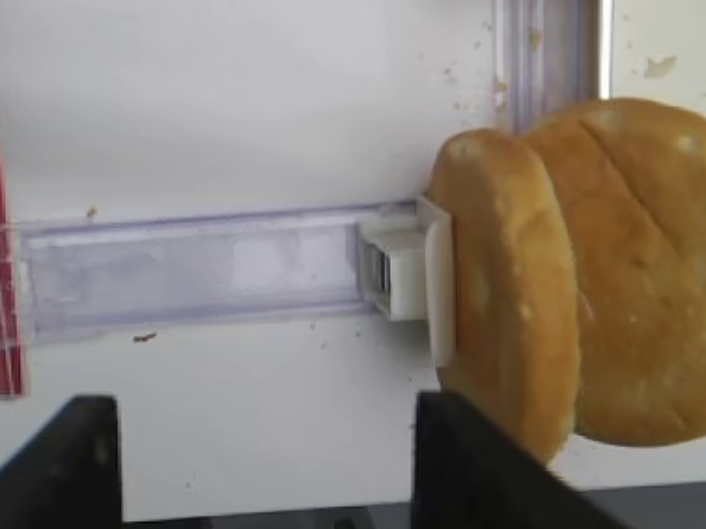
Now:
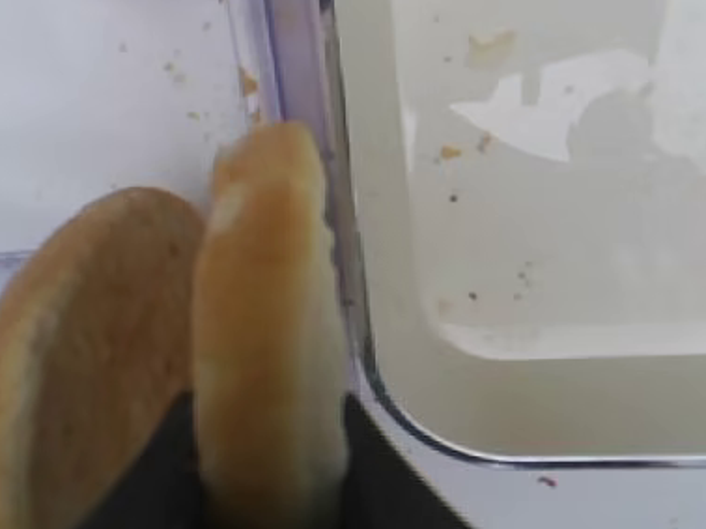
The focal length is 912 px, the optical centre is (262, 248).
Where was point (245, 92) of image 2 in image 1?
[496, 91]
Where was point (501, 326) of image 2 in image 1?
hidden
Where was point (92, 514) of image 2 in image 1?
on the gripper
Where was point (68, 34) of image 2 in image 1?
[383, 44]
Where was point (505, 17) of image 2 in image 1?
[669, 48]
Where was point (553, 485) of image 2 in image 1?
hidden
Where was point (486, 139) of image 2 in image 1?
hidden
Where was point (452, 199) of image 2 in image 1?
hidden
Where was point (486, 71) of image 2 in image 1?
[655, 82]
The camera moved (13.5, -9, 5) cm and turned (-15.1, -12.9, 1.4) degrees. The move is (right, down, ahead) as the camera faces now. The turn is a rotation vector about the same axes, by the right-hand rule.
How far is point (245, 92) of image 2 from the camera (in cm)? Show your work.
Same point in image 1: (496, 91)
Lens distortion: small
Corrected for the turn = (496, 91) rotated by (15.1, 12.9, -1.4) degrees = (760, -215)
Shift in x = 760 - 245 = 515 px
Pixels from centre = 760 - 262 = 498 px
Depth = (focal length * move right - pixels from centre * move ahead) / shift = (912 * 13.5 - 498 * 5) / 515 = (12312 - 2490) / 515 = 9822 / 515 = 19.1 cm
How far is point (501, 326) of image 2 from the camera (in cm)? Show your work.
Same point in image 1: hidden, so can't triangulate
Estimated depth ~ 20.4 cm
